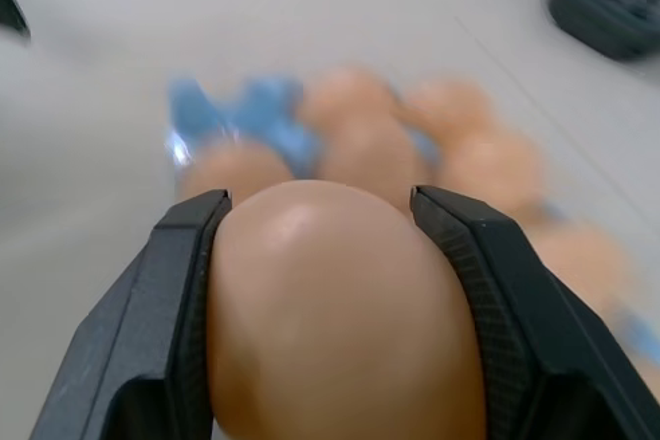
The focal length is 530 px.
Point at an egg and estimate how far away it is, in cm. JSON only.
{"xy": [346, 366], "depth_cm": 6.3}
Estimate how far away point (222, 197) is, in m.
0.09
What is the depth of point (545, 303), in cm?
6.3
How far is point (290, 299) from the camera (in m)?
0.07
